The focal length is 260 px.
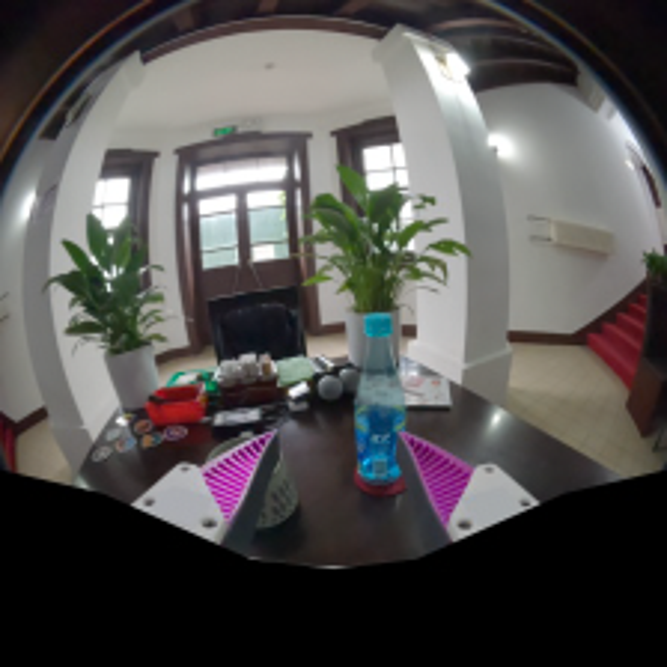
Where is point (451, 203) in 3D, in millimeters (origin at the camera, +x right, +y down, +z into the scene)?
(570, -630, 1076)

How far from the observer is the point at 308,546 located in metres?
0.215

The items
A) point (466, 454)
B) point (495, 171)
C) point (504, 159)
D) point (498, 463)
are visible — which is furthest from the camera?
point (504, 159)

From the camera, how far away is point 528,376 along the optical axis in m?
1.738

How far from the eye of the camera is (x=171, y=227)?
2.718 meters

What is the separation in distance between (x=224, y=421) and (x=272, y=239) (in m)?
3.419

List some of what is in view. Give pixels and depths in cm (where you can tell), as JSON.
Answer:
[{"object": "dark wooden double door", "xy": [242, 224], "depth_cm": 326.9}, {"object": "dark tabletop", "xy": [329, 507], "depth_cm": 27.6}, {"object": "leafy potted plant", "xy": [114, 305], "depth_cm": 41.1}, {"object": "water bottle", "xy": [379, 409]}]

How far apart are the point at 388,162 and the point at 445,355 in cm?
298.5

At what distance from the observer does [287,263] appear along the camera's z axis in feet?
11.717

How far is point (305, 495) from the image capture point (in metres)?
0.299

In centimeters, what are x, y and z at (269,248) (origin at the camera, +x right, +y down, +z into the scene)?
(-93.0, -118.0, 347.5)

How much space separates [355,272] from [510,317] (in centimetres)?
291.5

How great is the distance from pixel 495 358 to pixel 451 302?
1.389 feet

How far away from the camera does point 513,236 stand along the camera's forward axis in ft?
7.958

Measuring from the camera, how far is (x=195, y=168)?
279.5cm

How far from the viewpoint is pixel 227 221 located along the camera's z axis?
10.588 feet

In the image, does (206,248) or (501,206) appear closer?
(501,206)

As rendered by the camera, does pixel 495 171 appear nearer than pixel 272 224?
Yes
